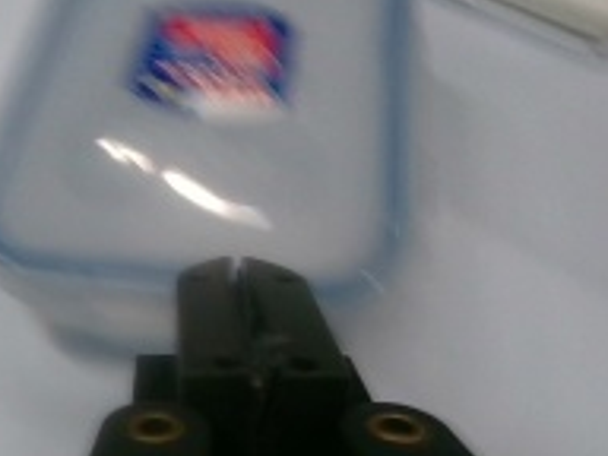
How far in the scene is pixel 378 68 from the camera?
163 millimetres

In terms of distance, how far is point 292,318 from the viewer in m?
0.089

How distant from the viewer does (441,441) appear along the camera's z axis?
2.80 inches

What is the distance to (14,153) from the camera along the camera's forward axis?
140mm

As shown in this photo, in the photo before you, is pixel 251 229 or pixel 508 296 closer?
pixel 251 229

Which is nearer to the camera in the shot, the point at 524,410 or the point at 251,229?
the point at 251,229

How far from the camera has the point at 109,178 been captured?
13.7 cm

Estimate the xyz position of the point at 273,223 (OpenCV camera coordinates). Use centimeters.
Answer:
(-0.6, -0.1, 13.4)

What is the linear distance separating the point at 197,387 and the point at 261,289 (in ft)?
0.076

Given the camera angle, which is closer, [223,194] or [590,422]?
[223,194]

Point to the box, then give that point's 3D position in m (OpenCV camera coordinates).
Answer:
(194, 131), at (-0.023, -0.020, 0.145)

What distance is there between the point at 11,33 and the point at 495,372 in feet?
0.632

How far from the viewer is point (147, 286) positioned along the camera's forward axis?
11.2 centimetres

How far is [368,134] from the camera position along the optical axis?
0.151m

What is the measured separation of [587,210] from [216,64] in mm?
113

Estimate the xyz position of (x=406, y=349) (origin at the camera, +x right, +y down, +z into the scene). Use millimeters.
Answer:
(25, 30, 177)

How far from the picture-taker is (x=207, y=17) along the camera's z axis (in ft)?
0.550

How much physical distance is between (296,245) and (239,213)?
12mm
